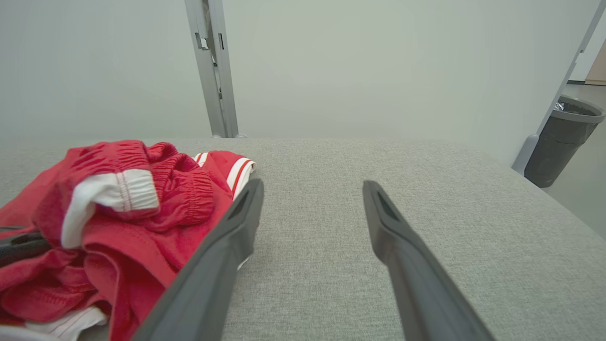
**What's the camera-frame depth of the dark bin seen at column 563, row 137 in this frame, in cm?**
Around 79.0 centimeters.

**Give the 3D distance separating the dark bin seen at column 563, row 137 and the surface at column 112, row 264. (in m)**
Around 1.174 meters.

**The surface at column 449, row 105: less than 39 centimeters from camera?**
Nope.

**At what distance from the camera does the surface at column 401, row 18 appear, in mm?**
Around 588 millimeters.

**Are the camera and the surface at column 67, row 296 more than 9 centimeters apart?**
Yep.

